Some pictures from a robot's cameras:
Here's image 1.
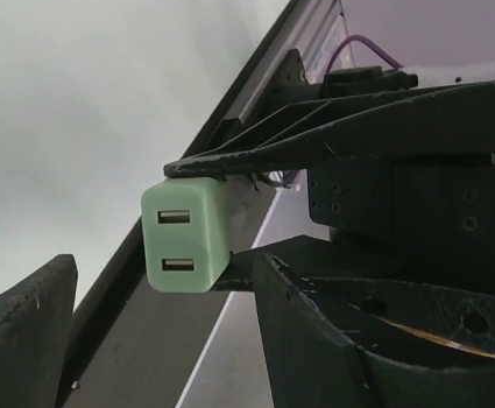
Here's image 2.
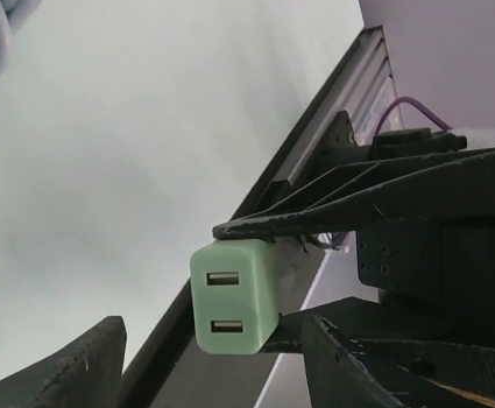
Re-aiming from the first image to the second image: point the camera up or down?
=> Up
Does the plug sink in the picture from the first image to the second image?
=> Yes
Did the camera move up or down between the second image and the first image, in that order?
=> Down
